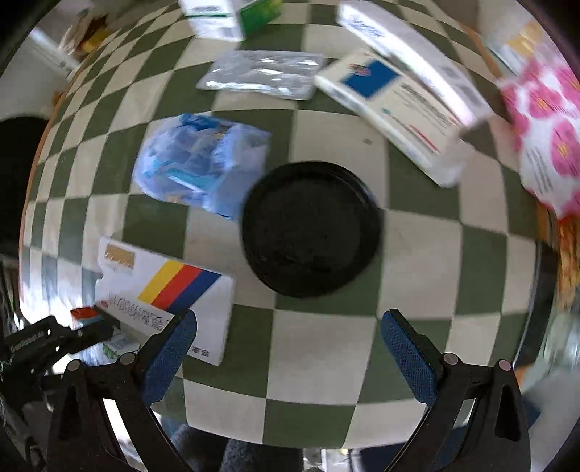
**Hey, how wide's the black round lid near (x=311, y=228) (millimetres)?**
115

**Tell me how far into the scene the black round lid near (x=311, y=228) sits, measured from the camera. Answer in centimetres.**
17.4

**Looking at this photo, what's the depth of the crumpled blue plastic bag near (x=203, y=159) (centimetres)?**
16.7

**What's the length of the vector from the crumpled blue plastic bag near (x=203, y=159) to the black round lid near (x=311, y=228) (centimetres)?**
10.7

